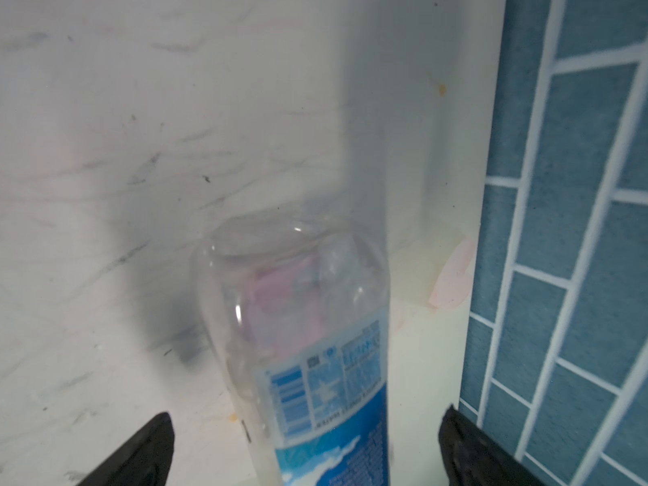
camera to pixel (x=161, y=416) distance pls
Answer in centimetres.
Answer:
approx. 8.4 cm
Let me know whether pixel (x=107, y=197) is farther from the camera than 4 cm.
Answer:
yes
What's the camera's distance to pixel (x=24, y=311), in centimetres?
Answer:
approx. 7.3 cm
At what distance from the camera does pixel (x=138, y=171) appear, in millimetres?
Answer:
approx. 82 mm
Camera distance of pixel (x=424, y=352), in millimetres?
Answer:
approx. 209 mm
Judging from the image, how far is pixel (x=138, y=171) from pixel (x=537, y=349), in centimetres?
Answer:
approx. 29.2 cm
